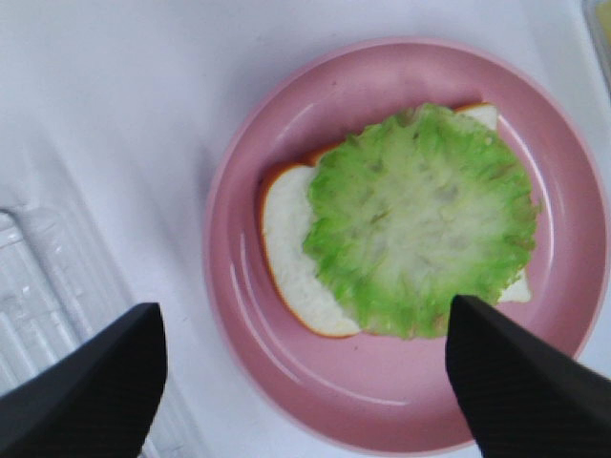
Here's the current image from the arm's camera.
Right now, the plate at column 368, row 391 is 16.1 cm from the gripper tips.
